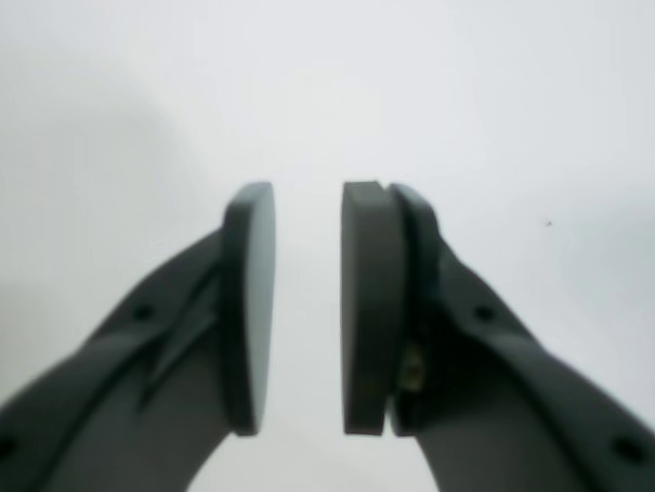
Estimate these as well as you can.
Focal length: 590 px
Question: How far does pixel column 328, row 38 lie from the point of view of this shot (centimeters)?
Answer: 21.2 centimeters

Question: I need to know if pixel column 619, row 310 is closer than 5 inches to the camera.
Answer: no

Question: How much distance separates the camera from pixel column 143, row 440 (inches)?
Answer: 3.0 inches

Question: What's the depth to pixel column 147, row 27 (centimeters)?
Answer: 21.7 centimeters

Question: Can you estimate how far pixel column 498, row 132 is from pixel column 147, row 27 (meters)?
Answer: 0.133 meters

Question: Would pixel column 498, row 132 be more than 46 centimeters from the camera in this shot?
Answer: no

